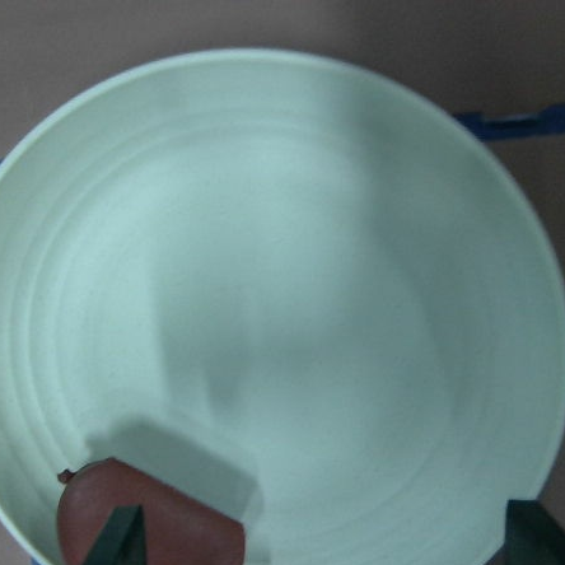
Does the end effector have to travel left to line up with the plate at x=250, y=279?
Yes.
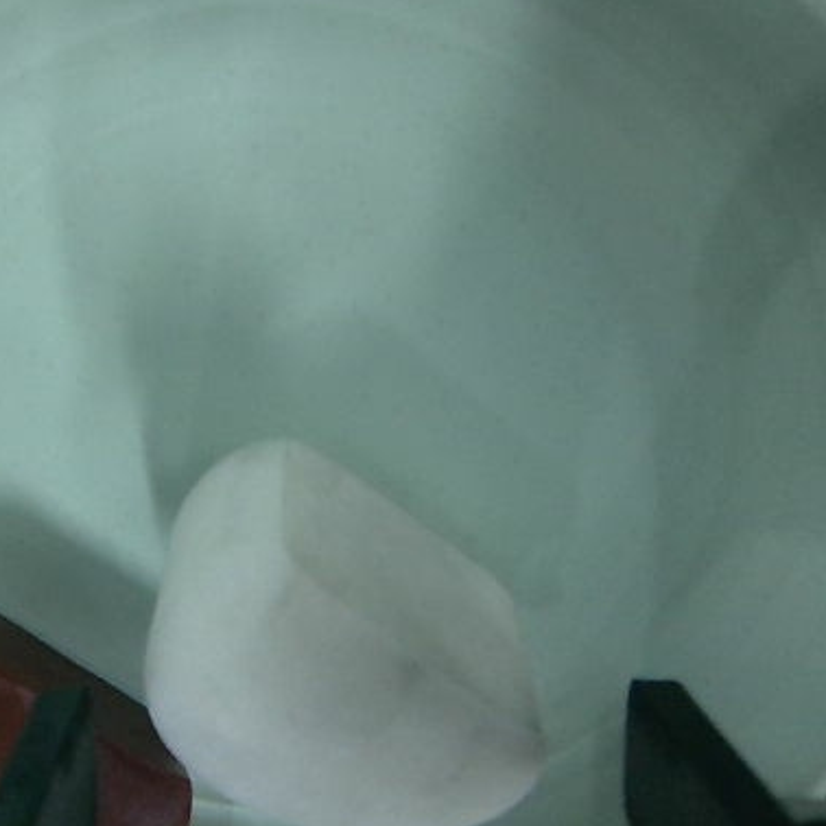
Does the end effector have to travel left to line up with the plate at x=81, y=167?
Yes.
